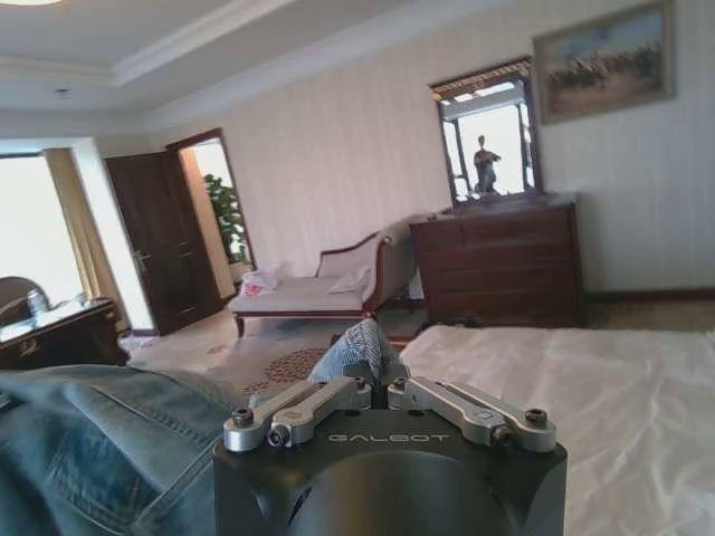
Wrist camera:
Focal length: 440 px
**Question:** Taking pixel <552, 400> as the closer one, how much farther is pixel <266, 189> (feet)? Answer in JSON.
**Answer:** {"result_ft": 10.7}

**Question:** What's the range from the camera to pixel <640, 461> (feet)? Answer in JSON.
**Answer:** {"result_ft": 3.2}

**Question:** Distance of pixel <511, 245> from camera < 5 feet? Answer in JSON.
**Answer:** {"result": false}

**Question:** How much distance separates the camera from pixel <430, 233> (feet)? Answer in JSON.
**Answer:** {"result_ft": 11.0}

**Question:** What depth would a depth sensor at the camera report for pixel <642, 122> (feet)? Answer in JSON.
**Answer:** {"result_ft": 9.5}

**Question:** Find the distance between pixel <554, 95> and the camera. Measure in feet. Answer in JSON.
**Answer:** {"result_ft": 10.1}

**Question:** Not the pixel distance, the real one: how far is pixel <554, 95> from pixel <642, 122> (feet)? Answer in JSON.
**Answer:** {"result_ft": 2.0}

